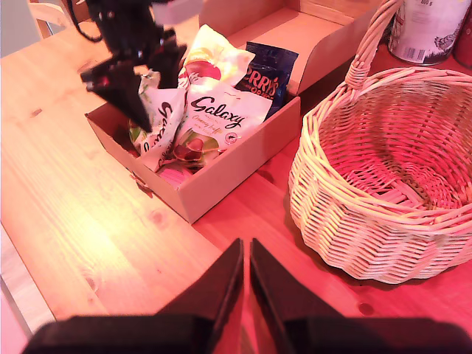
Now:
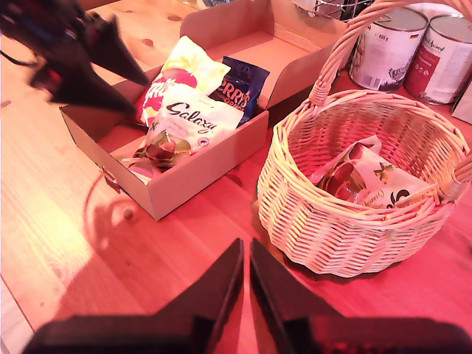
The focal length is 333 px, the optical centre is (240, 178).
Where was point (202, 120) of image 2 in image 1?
[229, 114]
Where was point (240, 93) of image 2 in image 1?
[268, 80]
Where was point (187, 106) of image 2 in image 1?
[212, 100]
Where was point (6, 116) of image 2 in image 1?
[37, 124]
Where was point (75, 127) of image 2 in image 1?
[102, 133]
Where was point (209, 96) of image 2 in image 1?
[234, 87]
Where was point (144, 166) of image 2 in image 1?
[174, 167]
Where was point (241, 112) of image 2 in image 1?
[270, 101]
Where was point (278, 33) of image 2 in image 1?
[304, 8]
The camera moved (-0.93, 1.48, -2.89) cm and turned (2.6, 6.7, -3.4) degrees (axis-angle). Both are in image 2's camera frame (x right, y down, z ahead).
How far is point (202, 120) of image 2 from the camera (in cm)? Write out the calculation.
Match in image 1: (229, 114)
Lens distortion: small
Corrected for the turn = (229, 114) rotated by (-2.6, -6.7, 3.4) degrees = (193, 127)
Shift in x = 193 - 202 = -9 px, too small to triangulate
Estimated depth ≈ 43.6 cm
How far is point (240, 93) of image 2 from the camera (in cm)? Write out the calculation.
Match in image 1: (268, 80)
Lens distortion: small
Corrected for the turn = (268, 80) rotated by (-2.6, -6.7, 3.4) degrees = (234, 97)
Shift in x = 234 - 240 = -6 px, too small to triangulate
Estimated depth ≈ 45.4 cm
